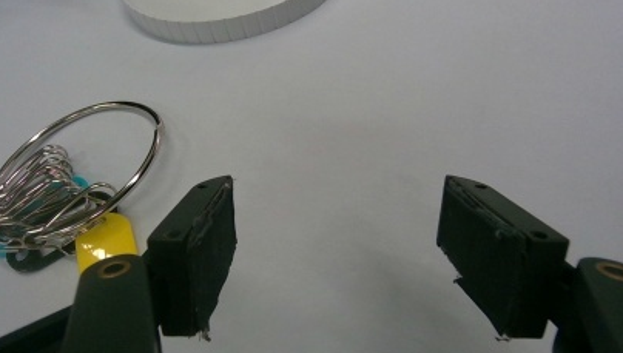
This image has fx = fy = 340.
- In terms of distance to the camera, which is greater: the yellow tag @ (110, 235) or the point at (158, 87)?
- the point at (158, 87)
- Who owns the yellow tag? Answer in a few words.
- Can't tell from the photo.
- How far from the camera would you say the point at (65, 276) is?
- ~14 cm
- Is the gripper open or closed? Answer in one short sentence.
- The gripper is open.
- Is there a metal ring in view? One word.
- Yes
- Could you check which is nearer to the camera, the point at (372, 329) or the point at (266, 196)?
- the point at (372, 329)
